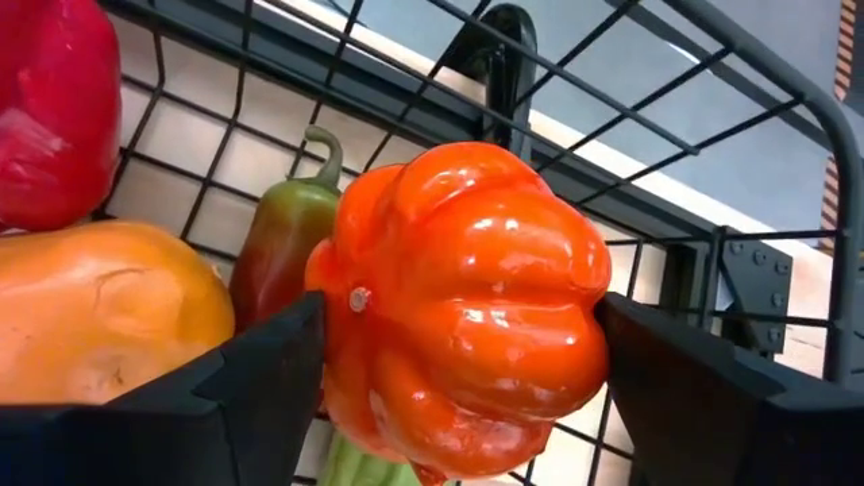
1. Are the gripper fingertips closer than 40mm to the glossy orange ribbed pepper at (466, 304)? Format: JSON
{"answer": true}
